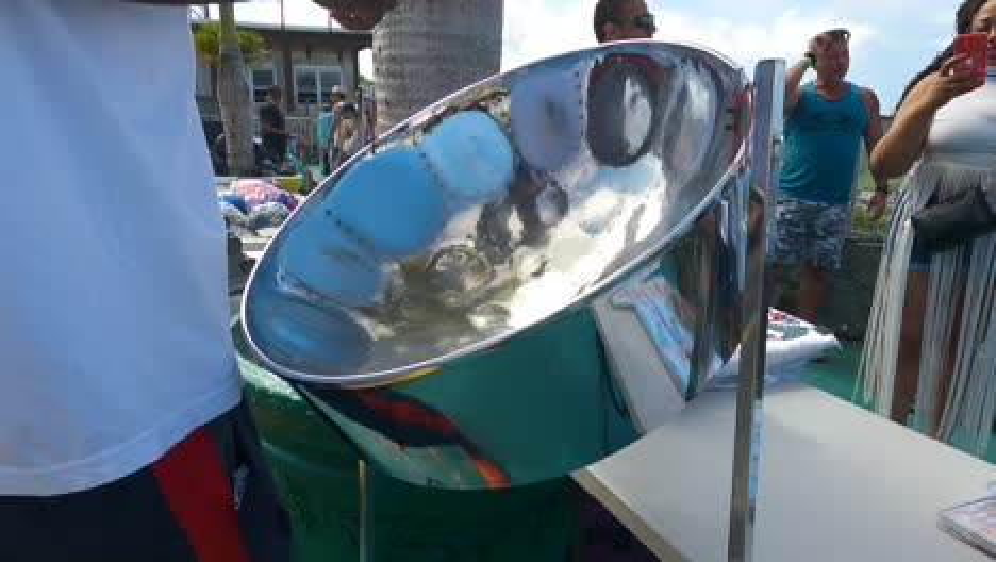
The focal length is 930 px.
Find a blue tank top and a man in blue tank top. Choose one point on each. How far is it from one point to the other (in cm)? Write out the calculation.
Blue tank top: at (822, 145), depth ≈ 471.3 cm
Man in blue tank top: at (822, 164), depth ≈ 474.5 cm
Difference in the image plane ≈ 9.3 cm
Depth difference = 474.5 − 471.3 = 3.2 cm
Total distance = √(difference in the image plane² + depth difference²) = √(9.3² + 3.2²) = 9.8 cm
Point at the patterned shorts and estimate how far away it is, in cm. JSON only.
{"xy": [809, 233], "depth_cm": 484.3}
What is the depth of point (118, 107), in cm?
199.6
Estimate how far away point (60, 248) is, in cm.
194.9
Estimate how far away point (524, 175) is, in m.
2.792
